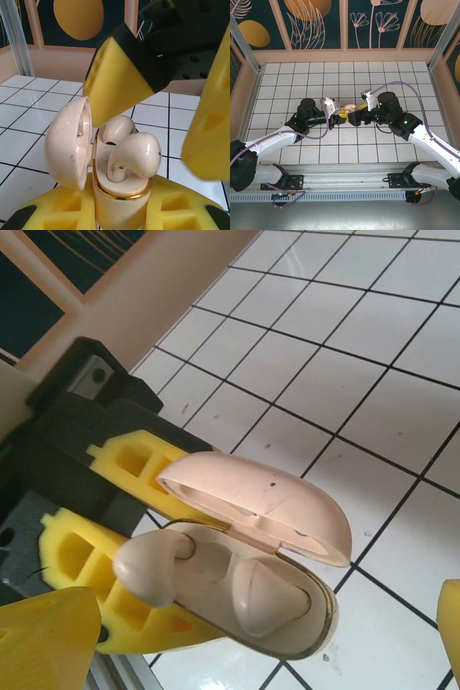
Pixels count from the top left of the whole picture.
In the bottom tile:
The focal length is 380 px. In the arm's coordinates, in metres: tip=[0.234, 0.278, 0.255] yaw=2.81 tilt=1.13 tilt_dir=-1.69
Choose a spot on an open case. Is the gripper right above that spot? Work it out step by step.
Open case: pixel (282, 618)
Spot straight below the gripper: (265, 603)
Gap right in the image ~ 0.006 m
Gap up in the image ~ -0.005 m
Image right, in the arm's axes = (cos(yaw), sin(yaw)) = (cos(2.81), sin(2.81)) = (-0.946, 0.326)
Image up, in the arm's axes = (-sin(yaw), cos(yaw)) = (-0.326, -0.946)
Move = gap right * image right + gap up * image up = 0.006 * (-0.946, 0.326) + (-0.005) * (-0.326, -0.946) = (-0.004, 0.007) m
Goal = tip + move = (0.234, 0.278) + (-0.004, 0.007) = (0.230, 0.285) m
Distance to move = sqrt((-0.004)**2 + 0.007**2) = 0.008 m
Lined up (within 0.02 m)? 0.008 < 0.02, so yes
